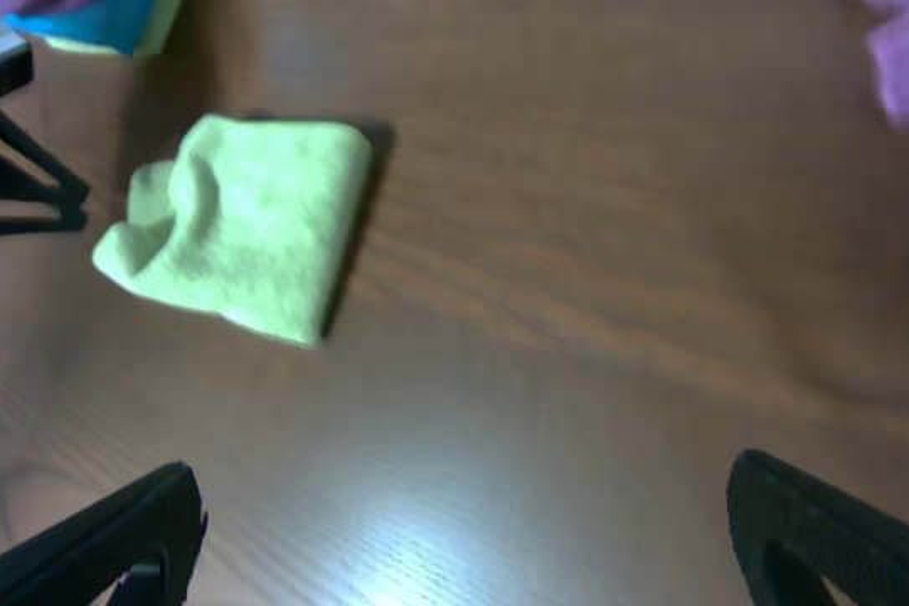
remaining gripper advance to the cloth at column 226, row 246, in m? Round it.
0.24 m more.
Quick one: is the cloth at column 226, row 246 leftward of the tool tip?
Yep.
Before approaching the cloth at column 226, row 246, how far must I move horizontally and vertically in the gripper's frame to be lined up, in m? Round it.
It's 0.14 m to the left and 0.04 m down in the gripper's frame.
